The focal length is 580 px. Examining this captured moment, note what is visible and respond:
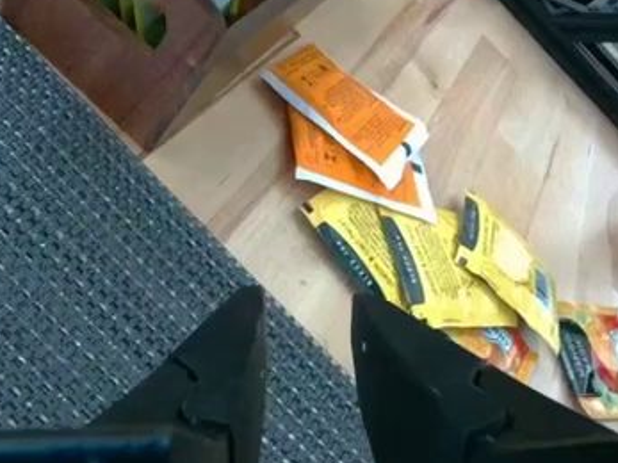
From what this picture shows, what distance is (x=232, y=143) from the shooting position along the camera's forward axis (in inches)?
9.60

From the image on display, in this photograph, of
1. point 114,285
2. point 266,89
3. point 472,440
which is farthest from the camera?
point 266,89

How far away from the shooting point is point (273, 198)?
0.244m

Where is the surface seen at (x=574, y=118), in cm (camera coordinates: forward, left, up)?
(49.9, -22.2, 9.6)

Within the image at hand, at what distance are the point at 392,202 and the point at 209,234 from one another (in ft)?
0.328

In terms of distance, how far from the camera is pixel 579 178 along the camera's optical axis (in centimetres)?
44.4

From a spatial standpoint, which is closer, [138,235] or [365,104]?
[138,235]

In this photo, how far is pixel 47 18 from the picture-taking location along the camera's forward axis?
0.190 m

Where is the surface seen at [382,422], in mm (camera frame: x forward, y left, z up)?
(90, -11, -29)

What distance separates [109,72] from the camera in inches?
7.61

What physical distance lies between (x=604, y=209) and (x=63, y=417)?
1.360 feet

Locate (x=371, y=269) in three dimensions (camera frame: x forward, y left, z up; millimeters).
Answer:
(253, -26, -16)

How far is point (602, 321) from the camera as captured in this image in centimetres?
35.6

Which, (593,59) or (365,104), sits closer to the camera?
(365,104)

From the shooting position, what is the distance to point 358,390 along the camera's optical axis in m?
0.102

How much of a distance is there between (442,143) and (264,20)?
0.168 meters

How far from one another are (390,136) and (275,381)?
14.1cm

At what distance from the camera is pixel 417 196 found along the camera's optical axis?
290 millimetres

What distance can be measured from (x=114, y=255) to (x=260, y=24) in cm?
10.0

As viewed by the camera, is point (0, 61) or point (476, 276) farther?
point (476, 276)

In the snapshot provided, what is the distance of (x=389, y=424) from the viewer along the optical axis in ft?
0.286

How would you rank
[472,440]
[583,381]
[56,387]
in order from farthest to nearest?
[583,381], [56,387], [472,440]

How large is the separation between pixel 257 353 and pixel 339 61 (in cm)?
26.7
